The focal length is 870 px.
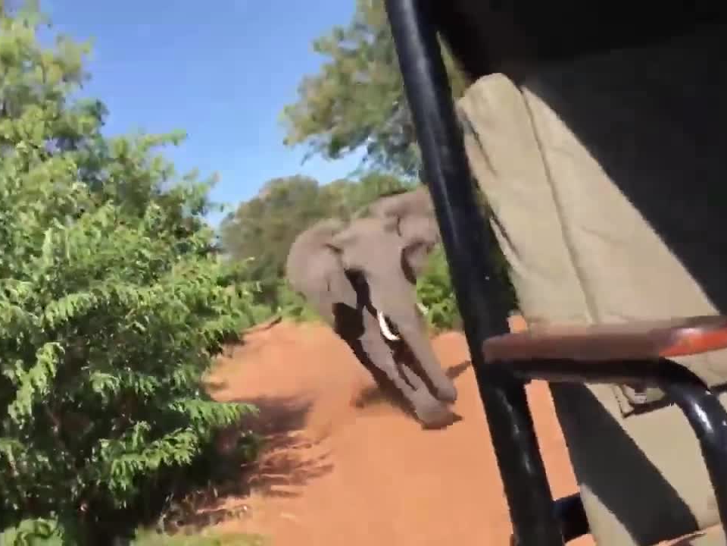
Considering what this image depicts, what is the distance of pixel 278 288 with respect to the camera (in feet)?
65.4

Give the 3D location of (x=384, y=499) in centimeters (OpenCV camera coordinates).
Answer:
(10, 110, 426)

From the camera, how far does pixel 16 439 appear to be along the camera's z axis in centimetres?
350

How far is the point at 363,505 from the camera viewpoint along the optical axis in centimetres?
427

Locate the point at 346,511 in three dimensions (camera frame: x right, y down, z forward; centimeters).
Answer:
(-8, 117, 428)

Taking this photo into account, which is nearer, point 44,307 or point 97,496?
point 44,307

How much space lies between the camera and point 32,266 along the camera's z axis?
11.4 feet

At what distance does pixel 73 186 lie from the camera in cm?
473

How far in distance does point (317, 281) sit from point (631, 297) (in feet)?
16.0

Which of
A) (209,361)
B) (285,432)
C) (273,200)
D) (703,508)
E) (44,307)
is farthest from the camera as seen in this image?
(273,200)

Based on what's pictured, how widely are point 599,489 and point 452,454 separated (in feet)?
12.3

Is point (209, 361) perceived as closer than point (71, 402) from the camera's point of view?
No

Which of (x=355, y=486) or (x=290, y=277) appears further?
(x=290, y=277)

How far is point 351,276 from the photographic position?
597cm

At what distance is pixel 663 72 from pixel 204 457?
463cm

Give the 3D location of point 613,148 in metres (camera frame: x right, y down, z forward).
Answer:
(0.32, -0.16, 1.15)

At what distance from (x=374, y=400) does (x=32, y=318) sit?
11.2 ft

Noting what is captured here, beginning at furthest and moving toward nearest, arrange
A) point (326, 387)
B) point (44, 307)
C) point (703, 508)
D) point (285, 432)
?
1. point (326, 387)
2. point (285, 432)
3. point (44, 307)
4. point (703, 508)

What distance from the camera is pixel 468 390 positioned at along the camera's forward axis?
6.10 metres

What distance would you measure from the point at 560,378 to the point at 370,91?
12.6m

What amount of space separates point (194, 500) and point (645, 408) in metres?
4.27

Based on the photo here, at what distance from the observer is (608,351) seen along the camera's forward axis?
0.66 meters

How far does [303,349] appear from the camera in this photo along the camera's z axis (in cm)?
1119
